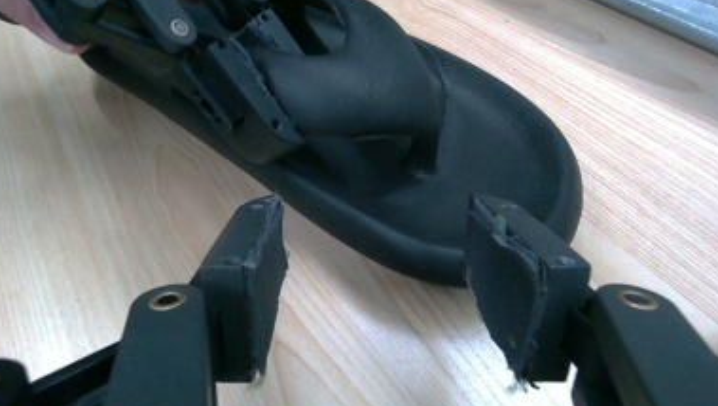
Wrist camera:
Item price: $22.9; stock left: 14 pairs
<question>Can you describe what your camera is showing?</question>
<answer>A black sandal with thick straps lies on a light wood-grain surface, with worn black gripper jaws in the foreground and another black mechanical device over the sandal at the upper left.</answer>
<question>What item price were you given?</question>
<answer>$22.9</answer>
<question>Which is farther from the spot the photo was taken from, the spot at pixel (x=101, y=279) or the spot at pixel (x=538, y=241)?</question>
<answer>the spot at pixel (x=101, y=279)</answer>
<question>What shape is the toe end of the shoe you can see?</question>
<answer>The toe end is rounded.</answer>
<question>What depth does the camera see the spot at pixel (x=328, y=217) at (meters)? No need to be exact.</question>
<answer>around 0.16 m</answer>
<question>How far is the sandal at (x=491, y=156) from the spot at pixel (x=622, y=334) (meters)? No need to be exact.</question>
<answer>around 0.12 m</answer>
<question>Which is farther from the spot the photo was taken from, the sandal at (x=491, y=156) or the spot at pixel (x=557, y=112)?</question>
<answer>the spot at pixel (x=557, y=112)</answer>
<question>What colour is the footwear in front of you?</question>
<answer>Black</answer>
